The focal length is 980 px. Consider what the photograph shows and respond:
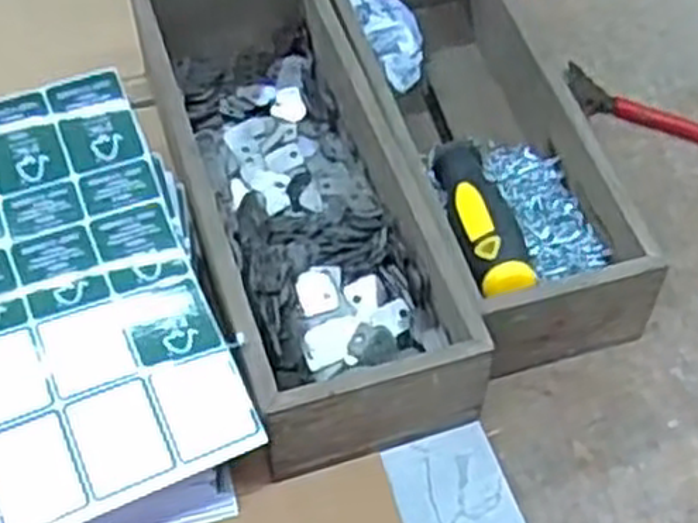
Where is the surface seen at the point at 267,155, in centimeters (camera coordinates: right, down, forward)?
(-4.3, -5.6, 54.9)

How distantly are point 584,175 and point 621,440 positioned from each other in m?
0.139

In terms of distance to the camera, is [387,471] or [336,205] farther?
[336,205]

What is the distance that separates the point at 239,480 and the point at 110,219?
5.15 inches

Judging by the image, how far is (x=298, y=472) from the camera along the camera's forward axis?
436mm

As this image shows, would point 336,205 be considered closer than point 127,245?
No

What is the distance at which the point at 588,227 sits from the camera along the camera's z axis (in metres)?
0.505

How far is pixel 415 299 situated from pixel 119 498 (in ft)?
0.526

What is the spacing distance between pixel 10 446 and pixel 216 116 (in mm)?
241

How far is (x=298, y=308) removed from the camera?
0.450m

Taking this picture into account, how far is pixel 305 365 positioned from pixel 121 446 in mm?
88

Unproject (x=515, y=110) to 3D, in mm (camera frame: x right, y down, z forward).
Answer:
(102, -90, 593)

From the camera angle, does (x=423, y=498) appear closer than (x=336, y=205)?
Yes

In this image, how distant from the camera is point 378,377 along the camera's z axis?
0.402m

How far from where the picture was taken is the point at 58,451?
0.385m

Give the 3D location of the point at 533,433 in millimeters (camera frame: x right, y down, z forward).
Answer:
(90, 84, 463)

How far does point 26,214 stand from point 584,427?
0.277 m

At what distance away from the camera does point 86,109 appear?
481 mm

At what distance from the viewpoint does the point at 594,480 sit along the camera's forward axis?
448mm

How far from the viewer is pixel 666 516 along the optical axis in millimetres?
434

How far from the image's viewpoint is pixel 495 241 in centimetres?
45.5
